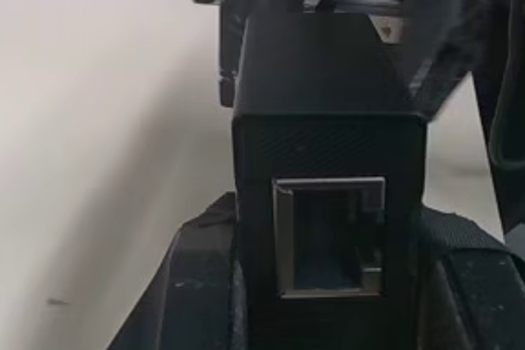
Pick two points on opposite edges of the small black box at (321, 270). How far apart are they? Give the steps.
True size ≈ 1.8 cm
Endpoints: (243, 270), (414, 270)
Size in the image = 414 − 243 = 171 px
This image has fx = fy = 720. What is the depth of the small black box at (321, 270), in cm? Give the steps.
Distance from the camera = focal length × true size ÷ size in the image = 720 × 1.8 ÷ 171 = 7.6 cm
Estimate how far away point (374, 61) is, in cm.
9.4
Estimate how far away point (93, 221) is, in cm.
24.4
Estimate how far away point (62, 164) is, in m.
0.264
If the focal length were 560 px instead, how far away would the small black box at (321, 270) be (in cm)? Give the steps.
Distance from the camera = focal length × true size ÷ size in the image = 560 × 1.8 ÷ 171 = 5.9 cm
